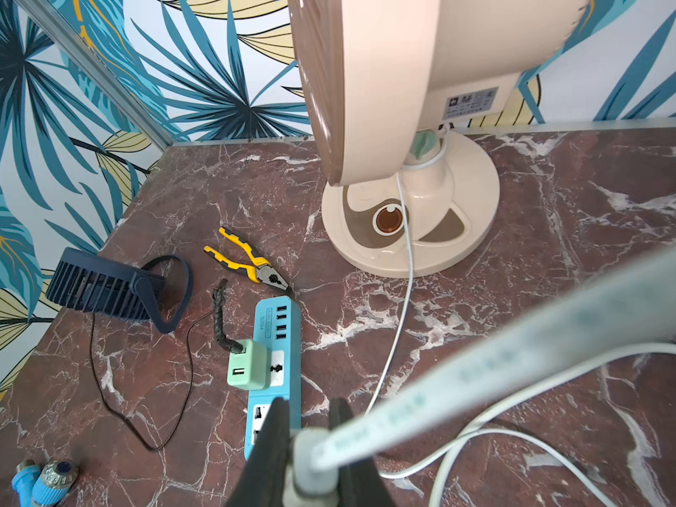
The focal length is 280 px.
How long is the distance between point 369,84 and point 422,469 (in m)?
0.29

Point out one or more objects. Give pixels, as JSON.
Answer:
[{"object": "white cord", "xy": [481, 364]}, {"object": "black cord", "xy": [217, 313]}]

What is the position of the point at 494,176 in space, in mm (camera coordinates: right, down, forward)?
(181, -85, 355)

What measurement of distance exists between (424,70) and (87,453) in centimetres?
54.8

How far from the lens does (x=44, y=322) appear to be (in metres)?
0.52

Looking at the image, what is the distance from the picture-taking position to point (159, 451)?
33.0 cm

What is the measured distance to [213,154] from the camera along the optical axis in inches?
23.13

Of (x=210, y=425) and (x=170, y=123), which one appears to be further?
(x=170, y=123)

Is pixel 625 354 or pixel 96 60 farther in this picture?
pixel 96 60

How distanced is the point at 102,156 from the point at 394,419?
0.79 metres

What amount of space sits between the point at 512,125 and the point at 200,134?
2.032ft

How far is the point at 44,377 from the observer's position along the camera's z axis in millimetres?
432

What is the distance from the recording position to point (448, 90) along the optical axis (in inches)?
9.48

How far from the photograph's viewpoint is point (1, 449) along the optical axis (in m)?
0.39

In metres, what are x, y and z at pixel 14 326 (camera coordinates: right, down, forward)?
(-0.621, 0.132, 0.481)

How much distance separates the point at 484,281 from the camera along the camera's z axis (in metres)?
0.32

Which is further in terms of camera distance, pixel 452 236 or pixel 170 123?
pixel 170 123

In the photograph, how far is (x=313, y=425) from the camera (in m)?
0.30
